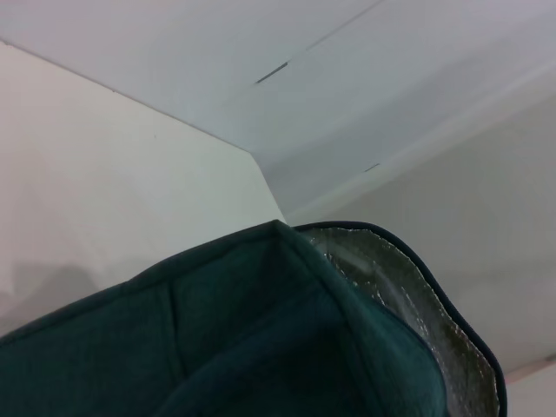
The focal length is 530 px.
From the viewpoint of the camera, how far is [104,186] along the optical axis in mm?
435

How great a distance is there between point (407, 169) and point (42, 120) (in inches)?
50.08

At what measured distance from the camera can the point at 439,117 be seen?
1.147 meters

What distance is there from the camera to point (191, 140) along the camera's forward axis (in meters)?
0.659

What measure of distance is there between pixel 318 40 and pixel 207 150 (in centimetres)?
20.1

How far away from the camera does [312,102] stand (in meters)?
0.767

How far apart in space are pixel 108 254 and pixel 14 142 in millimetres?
101

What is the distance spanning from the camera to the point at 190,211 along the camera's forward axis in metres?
0.559

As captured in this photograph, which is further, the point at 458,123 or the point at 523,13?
the point at 458,123

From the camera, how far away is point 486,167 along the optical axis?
151.2 cm

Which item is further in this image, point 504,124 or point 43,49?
point 504,124

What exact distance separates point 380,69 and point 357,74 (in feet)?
0.136

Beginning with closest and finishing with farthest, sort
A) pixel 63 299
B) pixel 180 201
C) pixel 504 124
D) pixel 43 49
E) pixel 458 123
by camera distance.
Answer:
pixel 63 299
pixel 43 49
pixel 180 201
pixel 458 123
pixel 504 124

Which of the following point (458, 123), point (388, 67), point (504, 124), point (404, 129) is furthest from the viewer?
point (504, 124)

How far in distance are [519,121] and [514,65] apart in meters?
0.521

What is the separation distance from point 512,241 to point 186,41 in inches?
50.43

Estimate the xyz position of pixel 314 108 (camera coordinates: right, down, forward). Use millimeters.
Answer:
(63, -154, 792)

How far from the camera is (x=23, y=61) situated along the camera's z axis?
41.7cm

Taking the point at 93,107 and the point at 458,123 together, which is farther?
the point at 458,123

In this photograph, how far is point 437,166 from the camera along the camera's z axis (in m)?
1.546

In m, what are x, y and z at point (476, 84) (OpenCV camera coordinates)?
(0.391, -0.243, 1.026)

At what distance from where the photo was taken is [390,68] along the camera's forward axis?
76.6 cm

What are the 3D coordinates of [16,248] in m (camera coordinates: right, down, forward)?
(-0.152, 0.023, 0.318)
